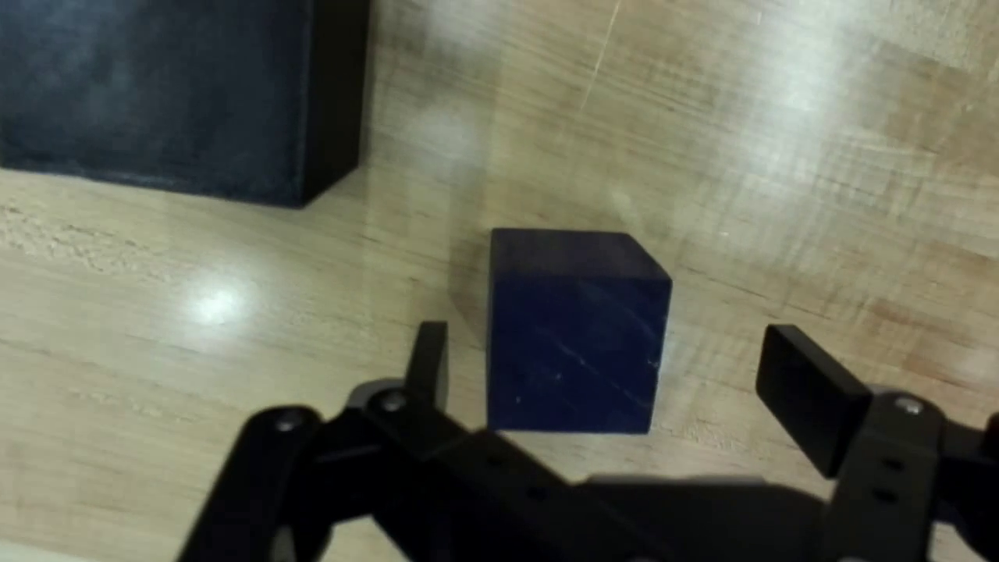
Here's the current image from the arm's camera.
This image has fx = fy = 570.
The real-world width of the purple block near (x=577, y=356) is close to 5.0 cm.
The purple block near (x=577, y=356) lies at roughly 16.2 cm from the camera.
